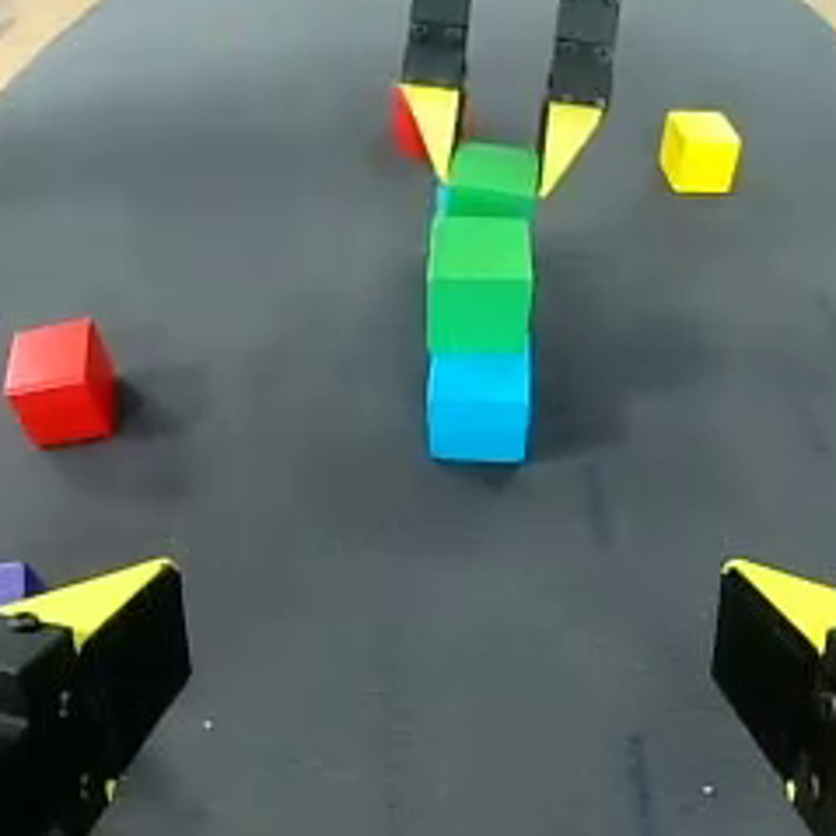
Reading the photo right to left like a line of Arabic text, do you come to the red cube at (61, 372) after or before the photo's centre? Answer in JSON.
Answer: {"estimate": "after"}
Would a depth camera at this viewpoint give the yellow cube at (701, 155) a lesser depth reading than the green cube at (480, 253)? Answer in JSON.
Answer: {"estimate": "no"}
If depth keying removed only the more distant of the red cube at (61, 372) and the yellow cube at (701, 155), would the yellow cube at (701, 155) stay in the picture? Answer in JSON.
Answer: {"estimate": "no"}
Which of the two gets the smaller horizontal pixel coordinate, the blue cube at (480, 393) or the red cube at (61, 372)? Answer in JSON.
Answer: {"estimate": "the red cube"}
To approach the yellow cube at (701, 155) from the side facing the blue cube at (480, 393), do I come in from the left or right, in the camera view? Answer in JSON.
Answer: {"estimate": "left"}
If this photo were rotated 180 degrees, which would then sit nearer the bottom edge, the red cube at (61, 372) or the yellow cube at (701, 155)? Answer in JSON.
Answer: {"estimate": "the yellow cube"}
